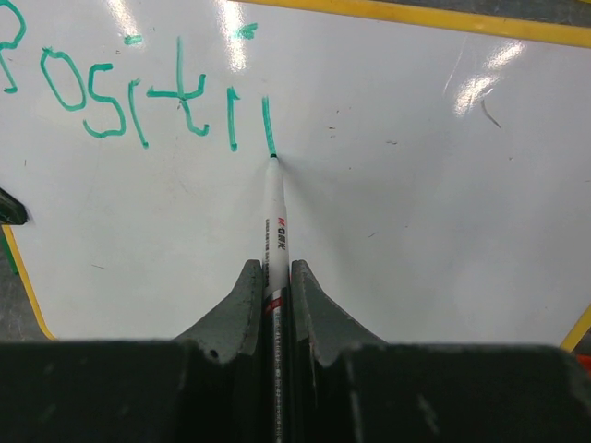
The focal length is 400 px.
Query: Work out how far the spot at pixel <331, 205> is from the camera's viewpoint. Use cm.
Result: 19.6 cm.
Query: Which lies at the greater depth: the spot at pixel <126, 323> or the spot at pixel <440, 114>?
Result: The spot at pixel <126, 323>.
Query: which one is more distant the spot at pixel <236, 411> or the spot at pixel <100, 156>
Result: The spot at pixel <100, 156>.
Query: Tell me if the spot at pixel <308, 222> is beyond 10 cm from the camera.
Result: Yes.
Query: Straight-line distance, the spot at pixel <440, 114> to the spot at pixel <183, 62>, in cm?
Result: 11.4 cm.
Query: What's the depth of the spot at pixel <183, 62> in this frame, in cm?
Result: 17.8 cm.
